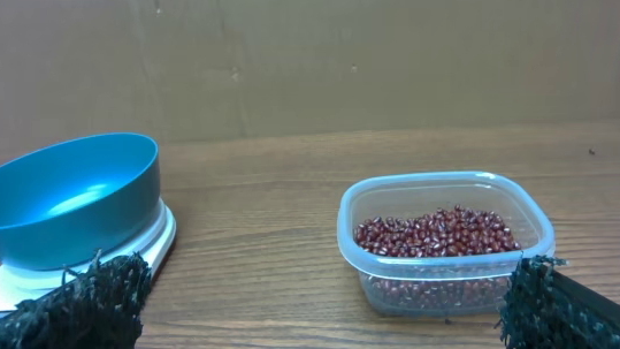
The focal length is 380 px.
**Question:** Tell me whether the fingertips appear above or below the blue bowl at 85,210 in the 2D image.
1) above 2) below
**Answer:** 2) below

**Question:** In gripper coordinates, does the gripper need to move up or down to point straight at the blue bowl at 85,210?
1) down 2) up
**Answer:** 1) down

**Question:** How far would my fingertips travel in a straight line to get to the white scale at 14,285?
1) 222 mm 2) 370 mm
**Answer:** 2) 370 mm

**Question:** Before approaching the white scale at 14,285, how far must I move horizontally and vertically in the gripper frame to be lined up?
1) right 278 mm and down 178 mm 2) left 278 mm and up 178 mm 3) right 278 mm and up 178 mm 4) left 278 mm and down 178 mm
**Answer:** 4) left 278 mm and down 178 mm

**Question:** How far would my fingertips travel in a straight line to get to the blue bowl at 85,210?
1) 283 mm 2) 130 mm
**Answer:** 1) 283 mm

